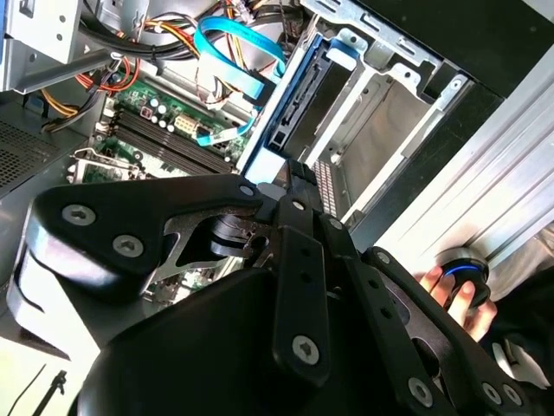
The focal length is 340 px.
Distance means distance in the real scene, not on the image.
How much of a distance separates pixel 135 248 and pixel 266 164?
0.16 metres

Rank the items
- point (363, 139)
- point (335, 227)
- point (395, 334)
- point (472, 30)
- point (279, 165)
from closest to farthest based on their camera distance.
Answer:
point (395, 334)
point (335, 227)
point (472, 30)
point (279, 165)
point (363, 139)

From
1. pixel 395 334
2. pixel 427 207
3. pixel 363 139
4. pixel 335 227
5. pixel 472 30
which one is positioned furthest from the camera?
pixel 427 207

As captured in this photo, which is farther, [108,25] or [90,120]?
[90,120]

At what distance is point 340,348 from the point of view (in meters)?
0.08

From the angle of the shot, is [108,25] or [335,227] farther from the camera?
[108,25]

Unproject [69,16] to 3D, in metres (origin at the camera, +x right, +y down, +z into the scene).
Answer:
(-0.110, -0.101, 0.180)

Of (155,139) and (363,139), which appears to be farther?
(155,139)

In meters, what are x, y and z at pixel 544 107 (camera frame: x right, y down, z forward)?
(0.275, -0.100, 0.346)

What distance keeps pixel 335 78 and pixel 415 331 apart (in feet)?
0.48

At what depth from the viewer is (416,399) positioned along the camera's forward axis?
65mm

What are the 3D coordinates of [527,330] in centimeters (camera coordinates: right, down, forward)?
(54.1, 26.7, 72.8)

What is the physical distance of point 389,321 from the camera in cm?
8.3

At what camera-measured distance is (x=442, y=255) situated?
17.47 inches

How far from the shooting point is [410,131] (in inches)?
7.88

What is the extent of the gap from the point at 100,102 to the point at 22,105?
0.09 metres

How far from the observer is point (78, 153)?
36.4cm

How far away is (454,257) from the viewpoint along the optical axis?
1.418ft

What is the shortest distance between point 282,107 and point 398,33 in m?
0.08

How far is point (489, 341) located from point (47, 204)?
988 millimetres

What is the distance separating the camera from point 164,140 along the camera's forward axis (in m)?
0.37

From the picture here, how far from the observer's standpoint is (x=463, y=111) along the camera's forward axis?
0.18 metres

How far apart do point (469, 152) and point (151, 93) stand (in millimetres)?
347
